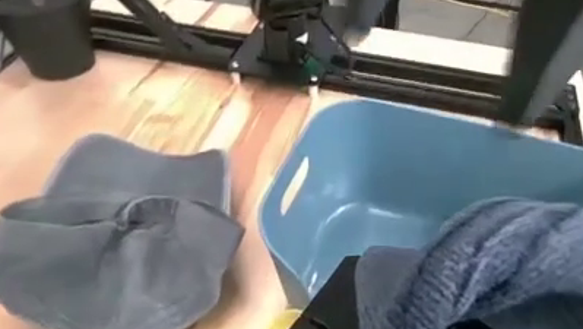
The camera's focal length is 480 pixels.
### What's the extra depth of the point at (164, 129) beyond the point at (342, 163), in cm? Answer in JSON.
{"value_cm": 13.8}

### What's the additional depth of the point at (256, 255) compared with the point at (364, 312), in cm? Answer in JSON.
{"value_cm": 37.0}

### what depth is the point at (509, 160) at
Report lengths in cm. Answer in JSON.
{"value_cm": 39.8}

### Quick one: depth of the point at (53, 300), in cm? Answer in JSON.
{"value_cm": 39.8}

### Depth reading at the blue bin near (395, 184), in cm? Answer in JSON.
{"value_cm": 45.8}

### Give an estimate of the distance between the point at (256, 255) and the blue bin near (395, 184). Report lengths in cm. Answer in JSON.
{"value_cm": 15.0}

